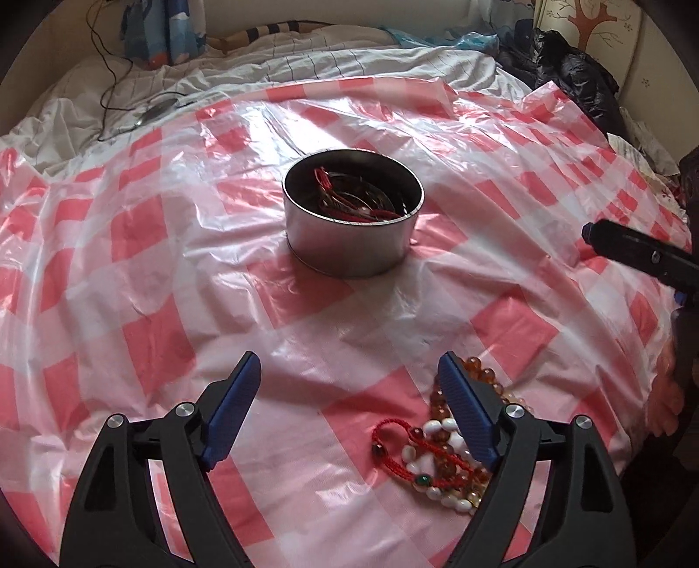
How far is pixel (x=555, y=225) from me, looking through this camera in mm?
234 mm

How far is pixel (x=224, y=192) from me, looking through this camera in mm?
214 mm

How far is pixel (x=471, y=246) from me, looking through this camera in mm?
202 mm

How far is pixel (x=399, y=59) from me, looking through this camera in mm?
503 mm

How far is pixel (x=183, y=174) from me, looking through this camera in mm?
216 mm

